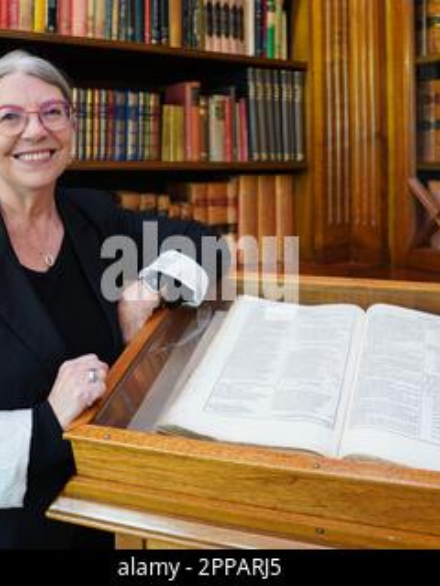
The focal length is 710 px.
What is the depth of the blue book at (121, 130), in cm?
217.4
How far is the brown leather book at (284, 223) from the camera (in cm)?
252.3
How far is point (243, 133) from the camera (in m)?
2.398
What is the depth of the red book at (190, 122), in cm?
231.2
